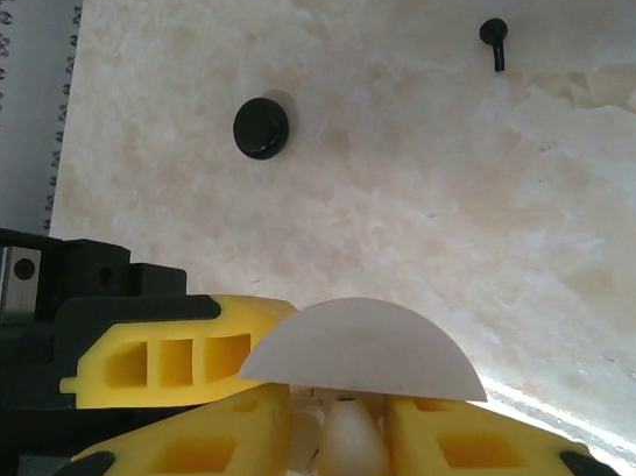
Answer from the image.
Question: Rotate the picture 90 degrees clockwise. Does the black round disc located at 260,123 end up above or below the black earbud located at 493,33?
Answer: Above.

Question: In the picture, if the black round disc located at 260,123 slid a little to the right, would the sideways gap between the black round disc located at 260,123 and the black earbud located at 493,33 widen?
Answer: No.

